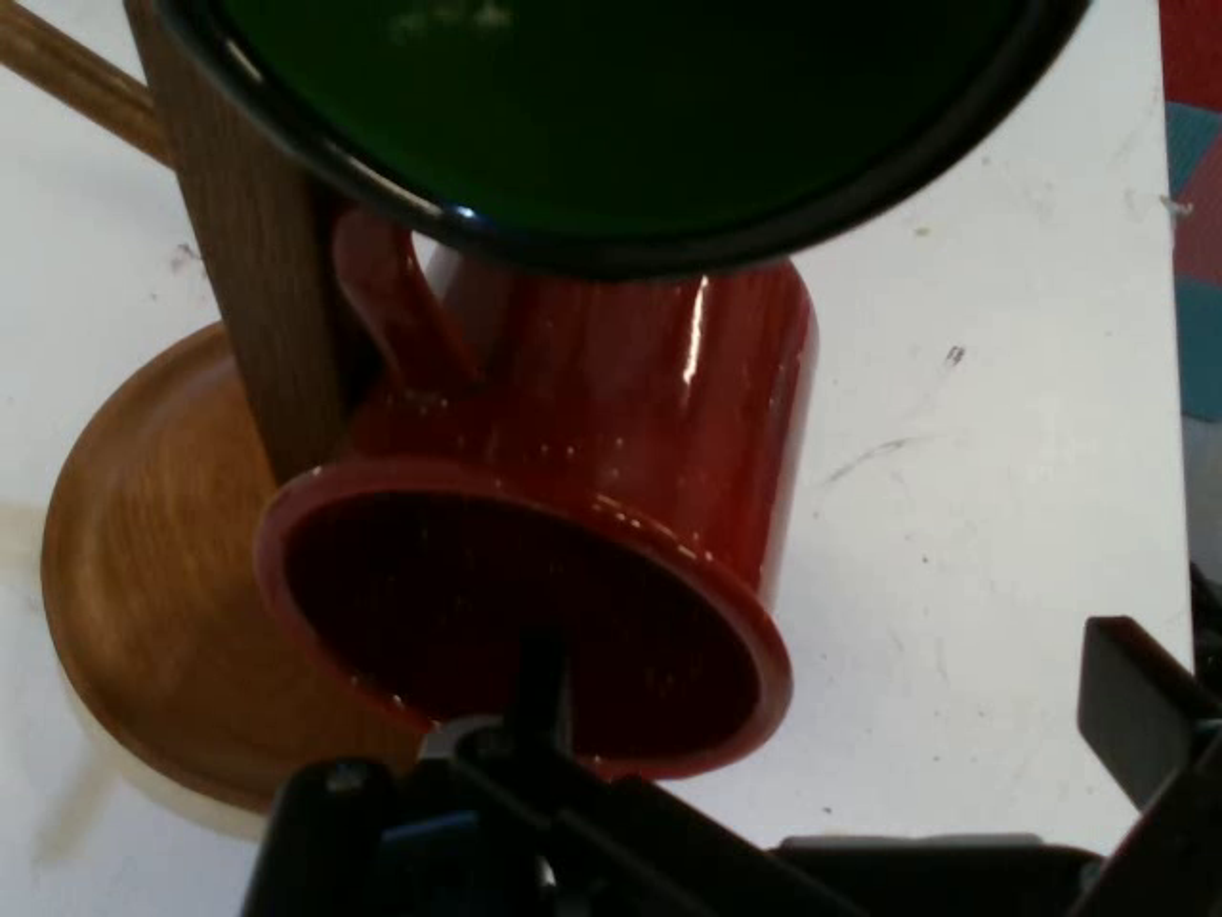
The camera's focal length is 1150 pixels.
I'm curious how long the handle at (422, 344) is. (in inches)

1.3

